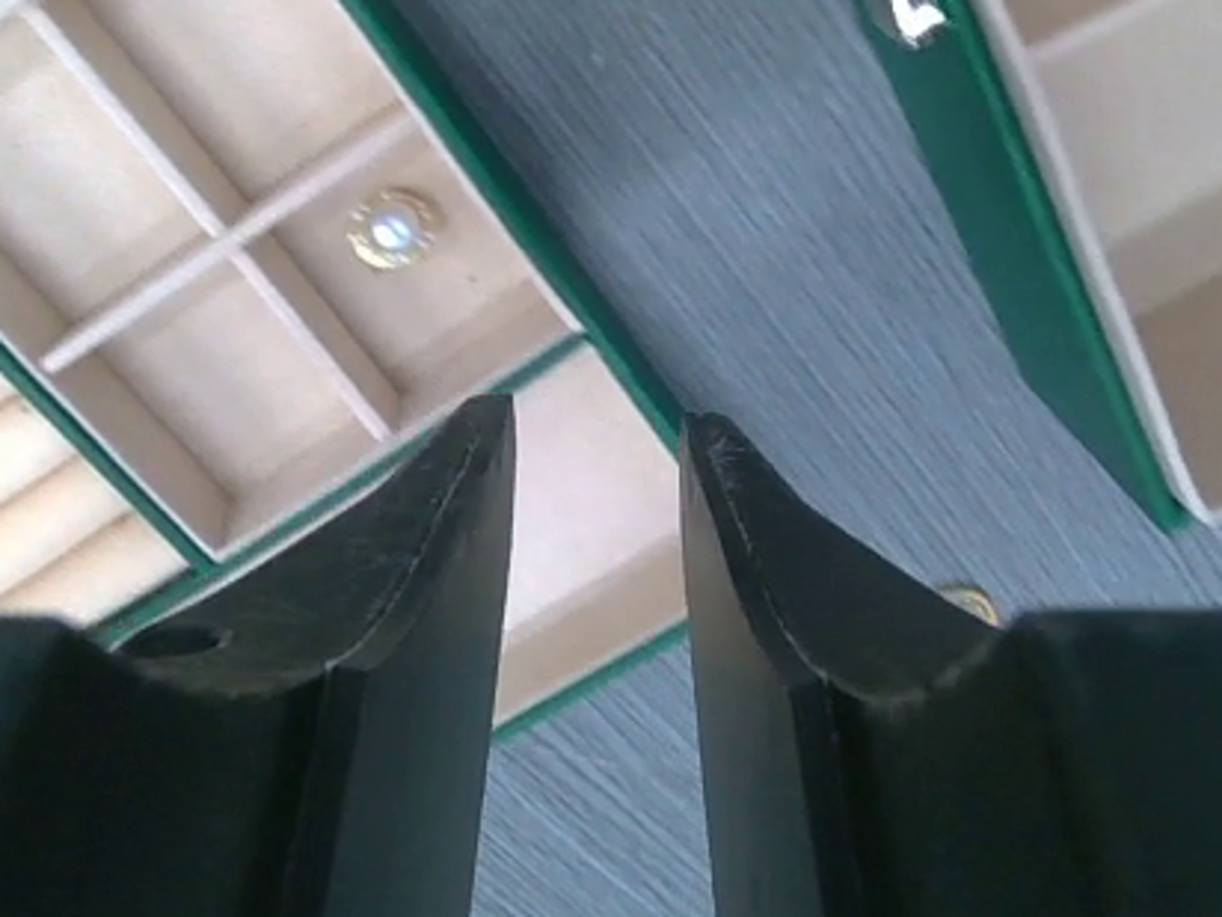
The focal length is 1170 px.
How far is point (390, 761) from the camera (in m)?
0.07
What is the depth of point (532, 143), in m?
0.21
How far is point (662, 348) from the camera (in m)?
0.23
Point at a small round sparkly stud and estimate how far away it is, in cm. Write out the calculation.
Pixel: (392, 229)
Opposite edges: (348, 229), (434, 229)
Span in pixels = 434 - 348 = 86 px
Actual span ≈ 1.5 cm
Distance from the camera = focal length × actual span / span in pixels = 1170 × 1.5 / 86 = 20.4 cm
